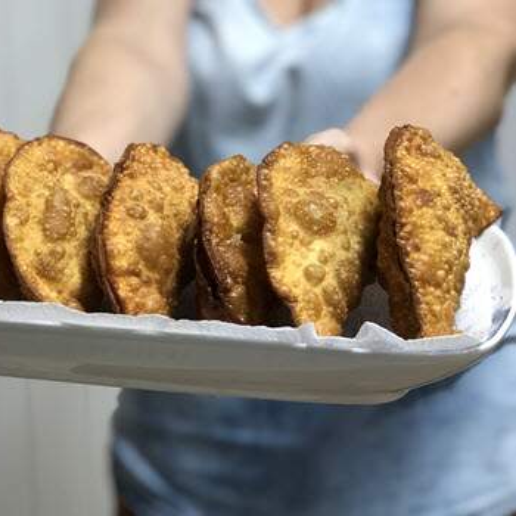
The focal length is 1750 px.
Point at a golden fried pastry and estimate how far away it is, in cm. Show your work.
Location: (426, 232)
Endpoints: (426, 335), (428, 131)
Span in pixels = √((428 − 426)² + (335 − 131)²) = 204 px
Physical span ≈ 11.3 cm
Depth = focal length × physical span ÷ span in pixels = 1750 × 11.3 ÷ 204 = 96.9 cm
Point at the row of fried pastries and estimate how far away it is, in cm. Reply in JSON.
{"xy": [126, 226], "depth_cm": 99.2}
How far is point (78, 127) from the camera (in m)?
1.315
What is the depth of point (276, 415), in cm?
132.2
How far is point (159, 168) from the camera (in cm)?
103.9
